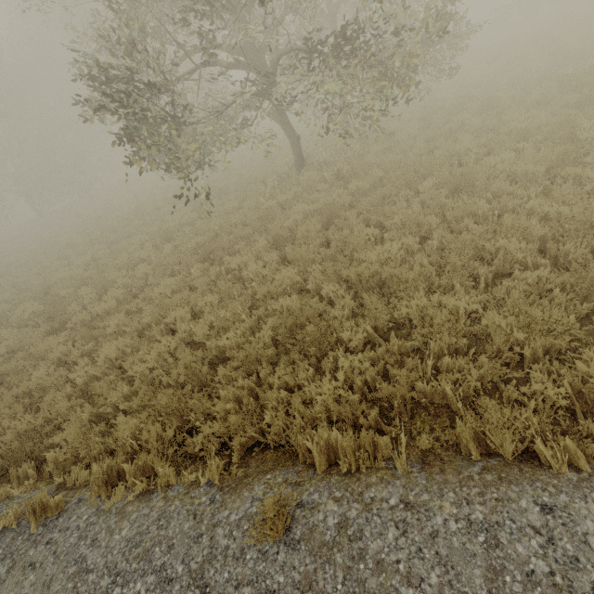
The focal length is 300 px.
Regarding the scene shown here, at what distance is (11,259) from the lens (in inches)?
734

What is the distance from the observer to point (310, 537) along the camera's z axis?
2.59 metres

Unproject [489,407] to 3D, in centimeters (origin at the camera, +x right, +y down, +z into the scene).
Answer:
(193, 111, 298)

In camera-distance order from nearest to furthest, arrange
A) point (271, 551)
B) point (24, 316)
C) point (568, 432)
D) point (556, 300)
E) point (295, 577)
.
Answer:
point (295, 577)
point (271, 551)
point (568, 432)
point (556, 300)
point (24, 316)

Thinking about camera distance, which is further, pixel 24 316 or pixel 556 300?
pixel 24 316

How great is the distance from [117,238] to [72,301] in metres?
4.66

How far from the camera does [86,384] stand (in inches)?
243

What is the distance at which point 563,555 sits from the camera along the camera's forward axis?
2.04 m

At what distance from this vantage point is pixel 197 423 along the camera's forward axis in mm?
4180

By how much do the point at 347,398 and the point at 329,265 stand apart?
9.63ft

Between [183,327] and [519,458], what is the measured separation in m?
5.62

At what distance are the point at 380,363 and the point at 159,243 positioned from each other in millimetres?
10272

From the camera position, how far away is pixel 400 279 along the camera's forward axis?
17.1ft

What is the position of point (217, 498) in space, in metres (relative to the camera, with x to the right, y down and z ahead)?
(-0.85, 2.17, 3.20)

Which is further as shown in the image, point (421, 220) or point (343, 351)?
point (421, 220)

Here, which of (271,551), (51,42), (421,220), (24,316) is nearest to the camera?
(271,551)

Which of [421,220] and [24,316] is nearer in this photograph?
[421,220]

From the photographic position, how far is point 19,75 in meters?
26.1

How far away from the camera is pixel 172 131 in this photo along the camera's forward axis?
6887mm

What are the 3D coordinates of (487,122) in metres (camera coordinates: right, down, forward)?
(6.28, -5.76, 9.78)

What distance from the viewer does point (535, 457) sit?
2754 mm

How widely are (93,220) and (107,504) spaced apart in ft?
74.3

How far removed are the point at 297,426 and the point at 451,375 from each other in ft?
6.41
